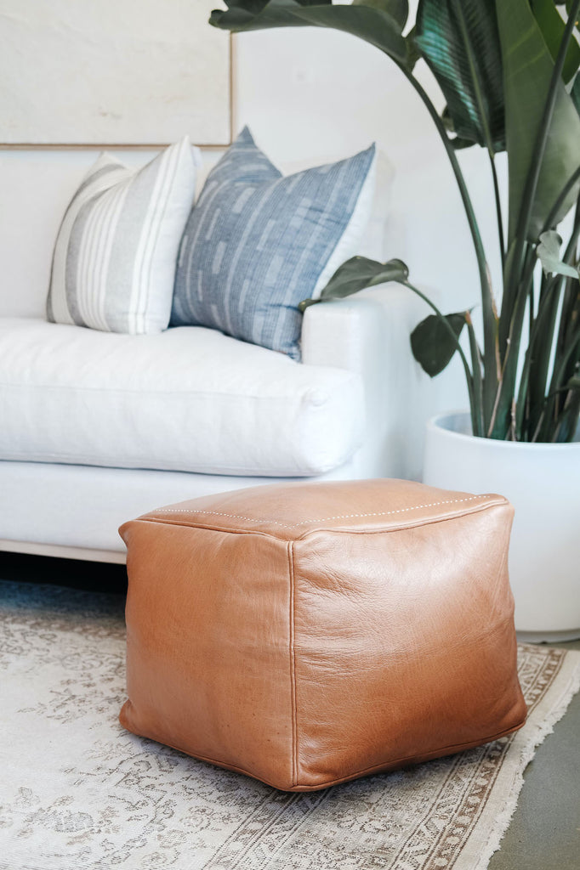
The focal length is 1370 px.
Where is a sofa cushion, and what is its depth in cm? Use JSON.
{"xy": [267, 243], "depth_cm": 283.5}
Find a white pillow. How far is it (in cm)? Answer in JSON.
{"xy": [122, 243], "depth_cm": 297.7}
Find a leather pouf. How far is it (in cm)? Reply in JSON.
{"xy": [322, 629], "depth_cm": 196.2}
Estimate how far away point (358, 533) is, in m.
2.024
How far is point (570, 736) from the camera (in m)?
2.250
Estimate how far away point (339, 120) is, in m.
3.597
